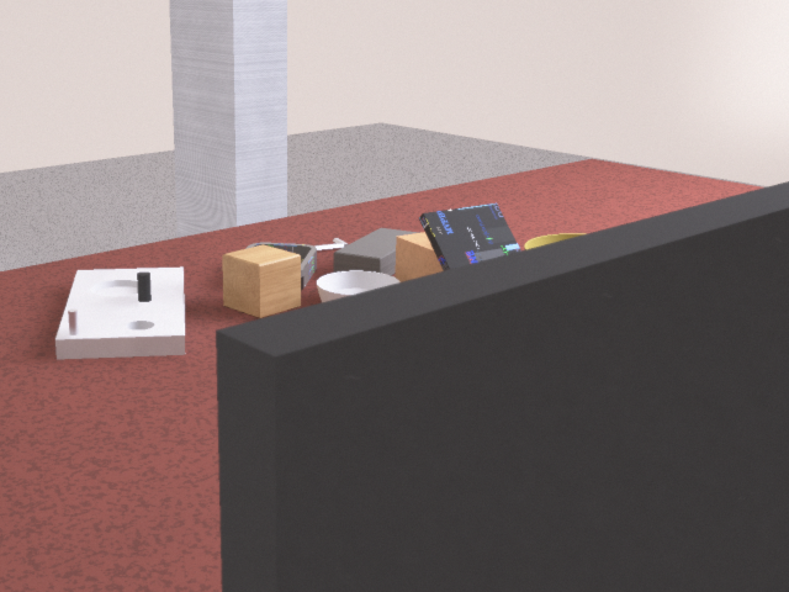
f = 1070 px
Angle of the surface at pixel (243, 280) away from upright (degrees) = 0
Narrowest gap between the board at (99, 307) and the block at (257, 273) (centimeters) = 3.3
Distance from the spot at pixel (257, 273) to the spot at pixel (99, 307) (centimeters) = 12.9
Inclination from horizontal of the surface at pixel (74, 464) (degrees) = 0
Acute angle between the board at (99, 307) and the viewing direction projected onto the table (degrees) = 12
